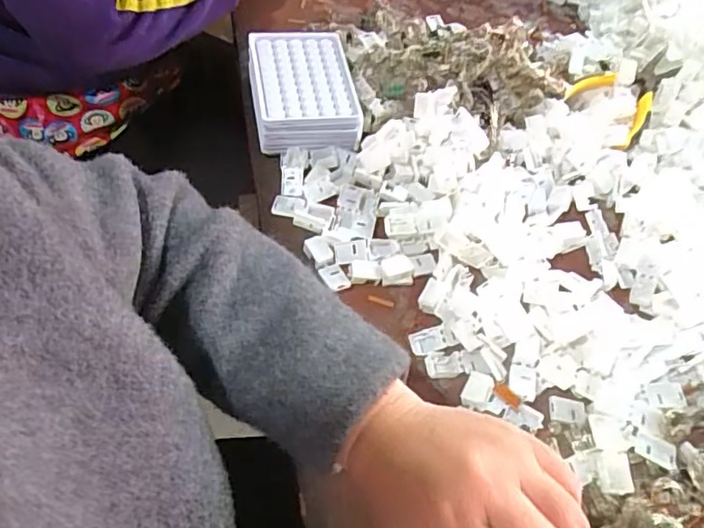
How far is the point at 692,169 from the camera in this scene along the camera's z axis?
1.937ft

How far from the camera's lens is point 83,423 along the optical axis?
0.235 meters

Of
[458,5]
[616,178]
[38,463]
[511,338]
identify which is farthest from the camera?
[458,5]

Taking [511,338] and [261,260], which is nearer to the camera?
[261,260]

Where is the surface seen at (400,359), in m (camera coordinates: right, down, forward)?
(0.027, 0.053, 0.320)

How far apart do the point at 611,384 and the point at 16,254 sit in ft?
1.364

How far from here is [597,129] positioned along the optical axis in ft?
1.959

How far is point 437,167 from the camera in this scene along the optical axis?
540 mm

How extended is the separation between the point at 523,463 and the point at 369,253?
263 millimetres

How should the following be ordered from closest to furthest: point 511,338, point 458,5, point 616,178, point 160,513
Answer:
1. point 160,513
2. point 511,338
3. point 616,178
4. point 458,5

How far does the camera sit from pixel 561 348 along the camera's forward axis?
1.500 feet

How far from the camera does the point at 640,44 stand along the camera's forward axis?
0.707 m

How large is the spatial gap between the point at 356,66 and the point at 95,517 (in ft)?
1.712

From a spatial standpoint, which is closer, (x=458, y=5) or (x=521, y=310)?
(x=521, y=310)

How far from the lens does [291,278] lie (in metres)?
0.329

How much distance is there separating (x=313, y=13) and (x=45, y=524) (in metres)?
0.631

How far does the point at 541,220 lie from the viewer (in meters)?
0.540

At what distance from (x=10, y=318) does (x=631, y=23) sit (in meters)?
0.771

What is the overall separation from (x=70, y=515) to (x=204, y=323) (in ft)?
0.362

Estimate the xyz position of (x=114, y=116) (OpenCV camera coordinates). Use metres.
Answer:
(-0.298, -0.185, 0.700)

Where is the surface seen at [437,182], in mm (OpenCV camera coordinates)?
(80, -77, 536)

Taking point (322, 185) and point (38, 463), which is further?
point (322, 185)

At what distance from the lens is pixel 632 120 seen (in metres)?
0.618
